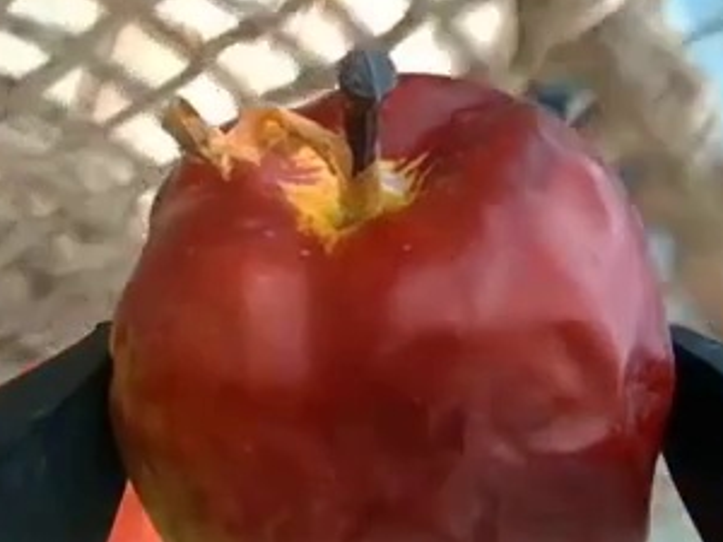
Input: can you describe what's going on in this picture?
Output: a big red apple with a dark stem fills most of the view, with dark gripper fingers on either side of it. there's a dry, yellowish-brown bit by the stem, and the background is blurry with a lattice pattern at the upper left.
Input: From where the camera is, is point column 449, row 148 the more distant one compared to point column 485, row 10? Return JSON.
Output: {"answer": false}
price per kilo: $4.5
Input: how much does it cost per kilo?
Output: it costs $4.5 per kilo.
Input: Looking at this photo, what's the depth of the apple at column 391, row 360? [centimetres] Roughly is fine. Return JSON.
Output: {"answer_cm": 8}
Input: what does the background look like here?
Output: it's a blurry, brownish background with a criss-cross lattice pattern letting light through near the top left.
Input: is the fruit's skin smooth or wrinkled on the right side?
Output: a bit wrinkled and dented
Input: What's the z-distance of point column 133, row 230 from the camera? [centimetres] Roughly is fine. Return JSON.
Output: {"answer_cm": 26}
